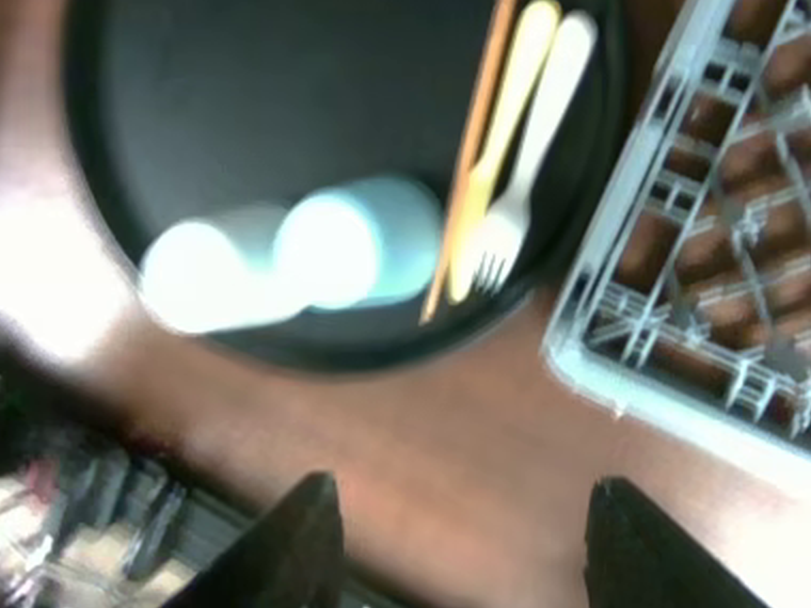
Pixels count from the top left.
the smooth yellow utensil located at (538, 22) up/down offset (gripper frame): 1.2 inches up
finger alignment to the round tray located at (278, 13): 4.6 inches to the left / 1.2 inches up
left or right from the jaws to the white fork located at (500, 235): Right
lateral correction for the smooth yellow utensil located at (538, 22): 1.5 inches to the right
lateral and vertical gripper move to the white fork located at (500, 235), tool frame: 0.7 inches to the right / 3.2 inches down
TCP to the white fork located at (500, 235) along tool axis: 11.5 inches
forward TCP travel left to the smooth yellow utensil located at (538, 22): 12.7 inches
